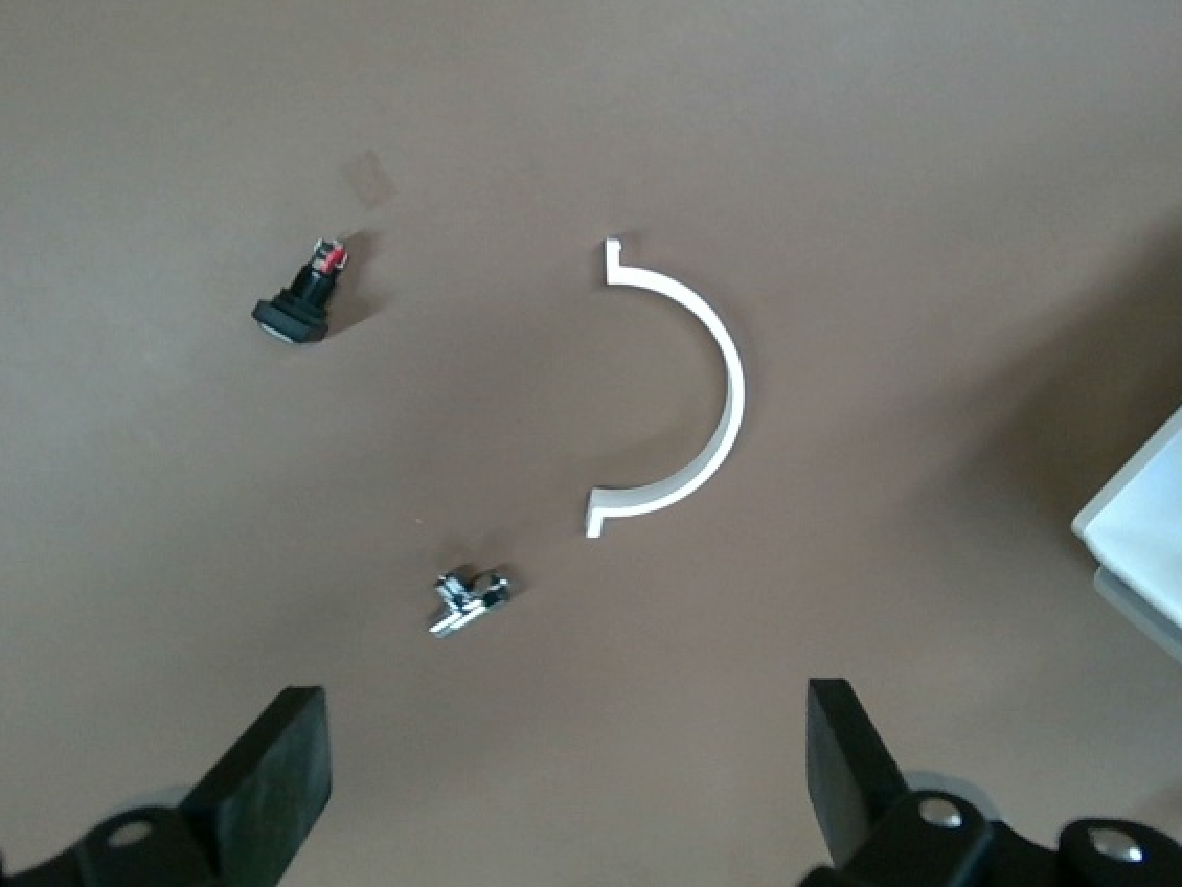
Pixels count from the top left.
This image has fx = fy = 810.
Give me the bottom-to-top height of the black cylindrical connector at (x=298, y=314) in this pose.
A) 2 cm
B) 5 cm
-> B
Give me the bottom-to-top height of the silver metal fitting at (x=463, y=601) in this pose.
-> 2 cm.
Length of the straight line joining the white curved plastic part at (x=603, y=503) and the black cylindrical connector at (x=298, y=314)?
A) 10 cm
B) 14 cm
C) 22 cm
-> C
